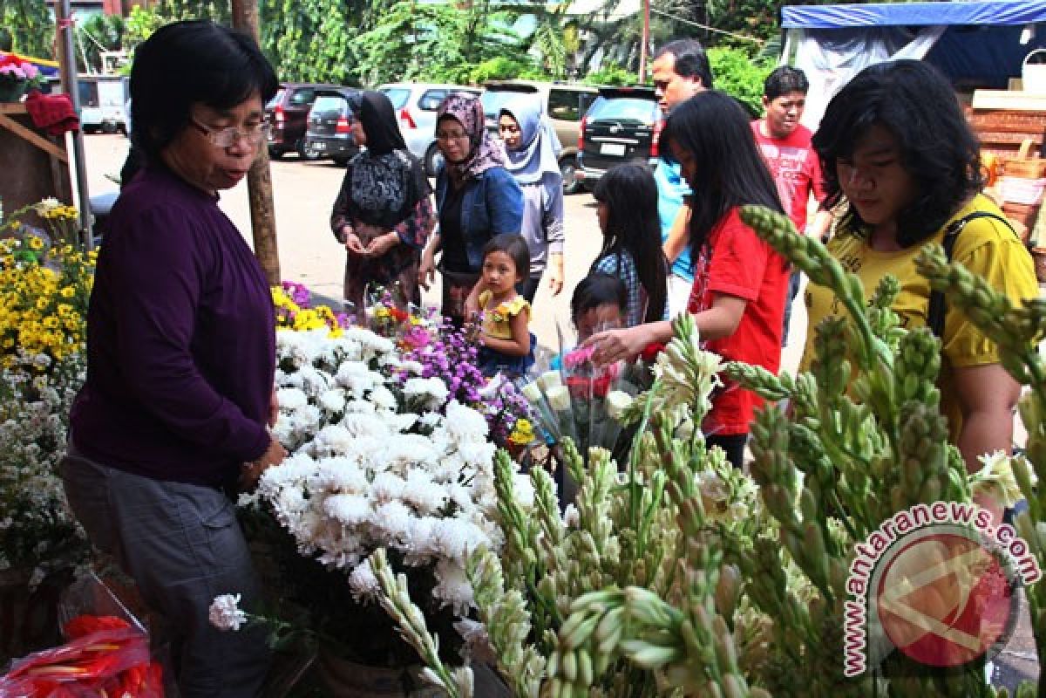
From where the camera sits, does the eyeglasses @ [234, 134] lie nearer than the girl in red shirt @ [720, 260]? Yep.
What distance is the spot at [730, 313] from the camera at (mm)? About 3154 mm.
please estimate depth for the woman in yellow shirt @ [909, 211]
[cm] About 253.3 cm.
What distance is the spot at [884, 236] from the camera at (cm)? About 264.0 cm.
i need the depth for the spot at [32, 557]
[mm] About 3035 mm.
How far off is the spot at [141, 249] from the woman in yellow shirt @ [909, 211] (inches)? About 53.0 in.
